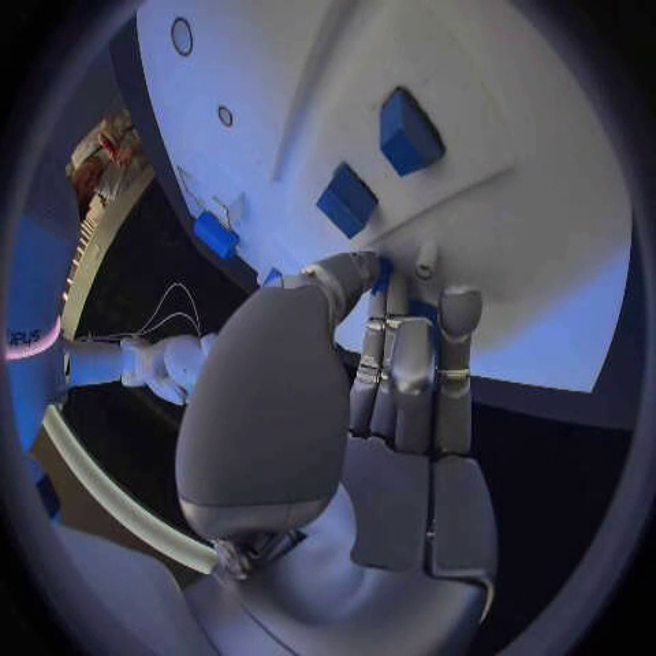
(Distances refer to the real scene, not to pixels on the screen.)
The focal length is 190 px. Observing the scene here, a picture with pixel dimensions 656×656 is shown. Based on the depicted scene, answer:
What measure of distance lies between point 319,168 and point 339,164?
0.54 inches

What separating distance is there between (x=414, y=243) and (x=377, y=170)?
0.04 meters

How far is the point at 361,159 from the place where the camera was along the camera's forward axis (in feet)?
0.21

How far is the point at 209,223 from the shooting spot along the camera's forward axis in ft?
0.65

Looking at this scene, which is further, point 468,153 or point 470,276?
point 470,276

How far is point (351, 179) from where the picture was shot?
71 millimetres

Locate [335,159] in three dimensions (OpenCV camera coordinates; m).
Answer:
(0.002, -0.062, 0.072)

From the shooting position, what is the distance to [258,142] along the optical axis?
0.267 feet

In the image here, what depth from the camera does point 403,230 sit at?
0.288 feet

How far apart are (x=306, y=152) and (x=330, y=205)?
32 mm

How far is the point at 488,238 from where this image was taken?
0.06m

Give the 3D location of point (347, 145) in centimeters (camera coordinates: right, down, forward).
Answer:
(0.7, -6.1, 6.3)

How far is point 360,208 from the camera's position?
0.240 feet

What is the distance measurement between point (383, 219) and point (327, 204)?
0.03 meters

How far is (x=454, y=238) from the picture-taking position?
73mm

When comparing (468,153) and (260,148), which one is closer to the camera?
(468,153)
